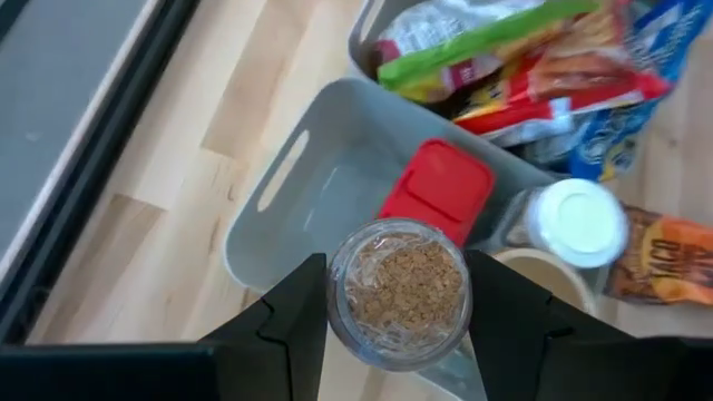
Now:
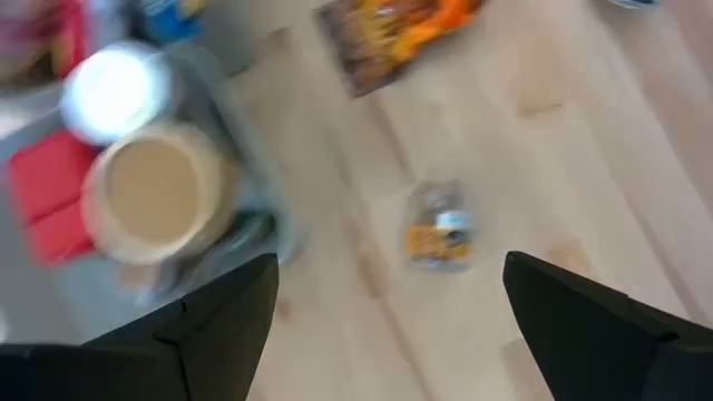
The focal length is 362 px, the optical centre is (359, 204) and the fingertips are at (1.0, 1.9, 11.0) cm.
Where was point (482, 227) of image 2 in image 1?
out of view
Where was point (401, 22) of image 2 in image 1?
[683, 270]
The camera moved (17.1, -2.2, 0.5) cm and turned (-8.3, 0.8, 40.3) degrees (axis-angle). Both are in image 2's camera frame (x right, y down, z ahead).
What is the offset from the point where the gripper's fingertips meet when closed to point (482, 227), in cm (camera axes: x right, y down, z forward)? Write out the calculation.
Match in image 1: out of view, so can't triangulate
Depth ≈ 25.8 cm
Right of the camera = (x − centre x) × depth ÷ focal length = (482 − 359) × 25.8 ÷ 362 = 8.8 cm
Down from the camera = (y − centre y) × depth ÷ focal length = (227 − 204) × 25.8 ÷ 362 = 1.6 cm
Offset = (right, down, depth) − fingertips = (8.8, 1.6, 25.8) − (1.0, 1.9, 11.0) = (7.8, -0.3, 14.8) cm
Between the fingers? no
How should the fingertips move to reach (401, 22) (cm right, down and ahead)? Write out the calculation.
Match in image 1: (683, 270)
Lens distortion: small
Without the rotation = (683, 270) rotated by (8.3, -0.8, -40.3) degrees = (631, -5)
Parallax in x = 631 − 401 = 230 px
Pixels from centre = 631 − 359 = 272 px
Depth = (focal length × move right − pixels from centre × move ahead) ÷ parallax = (362 × 17.1 − 272 × 0.5) ÷ 230 = (6190.2 − 136) ÷ 230 = 6054.2 ÷ 230 = 26.3 cm
Right of the camera = (x − centre x) × depth ÷ focal length = (401 − 359) × 26.3 ÷ 362 = 3.1 cm
Down from the camera = (y − centre y) × depth ÷ focal length = (22 − 204) × 26.3 ÷ 362 = -13.2 cm
Offset = (right, down, depth) − fingertips = (3.1, -13.2, 26.3) − (1.0, 1.9, 11.0) = (2.1, -15.1, 15.3) cm
Between the fingers? no
